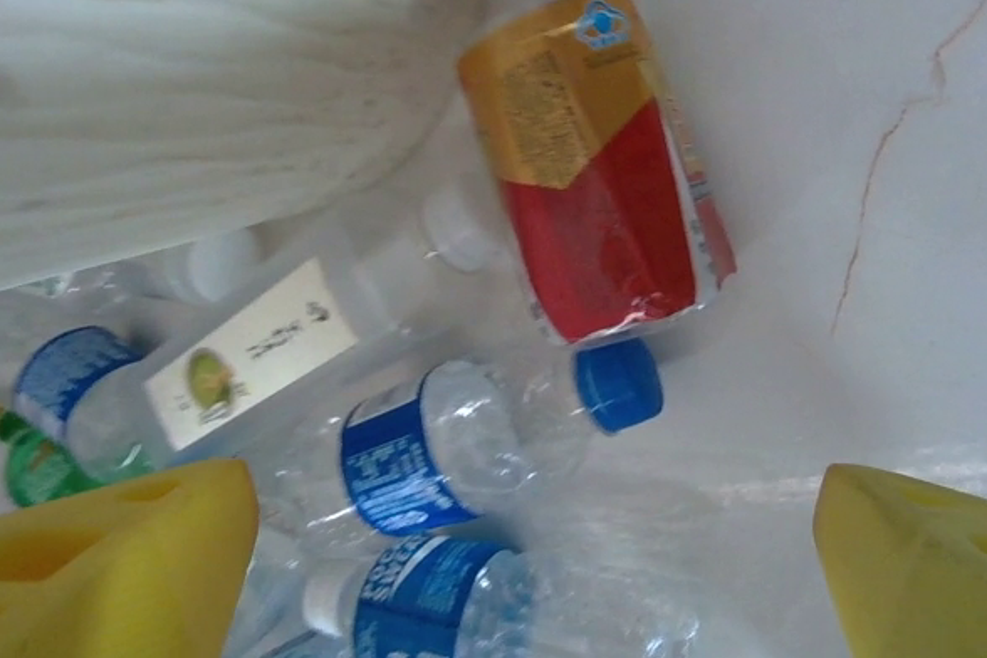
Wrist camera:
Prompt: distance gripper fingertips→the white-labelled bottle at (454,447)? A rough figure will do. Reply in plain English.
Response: About 13 cm from the white-labelled bottle at (454,447).

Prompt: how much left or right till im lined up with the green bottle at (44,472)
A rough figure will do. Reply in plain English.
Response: That's 26 cm to the left.

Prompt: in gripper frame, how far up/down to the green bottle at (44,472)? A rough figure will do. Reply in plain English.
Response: The up/down offset of the green bottle at (44,472) from the tool axis, in the gripper's own frame, is 18 cm down.

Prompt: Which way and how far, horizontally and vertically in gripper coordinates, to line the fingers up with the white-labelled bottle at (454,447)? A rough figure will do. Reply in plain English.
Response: It's 3 cm to the left and 8 cm down in the gripper's frame.

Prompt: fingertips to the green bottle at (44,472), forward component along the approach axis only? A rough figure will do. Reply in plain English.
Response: I'd say 18 cm.

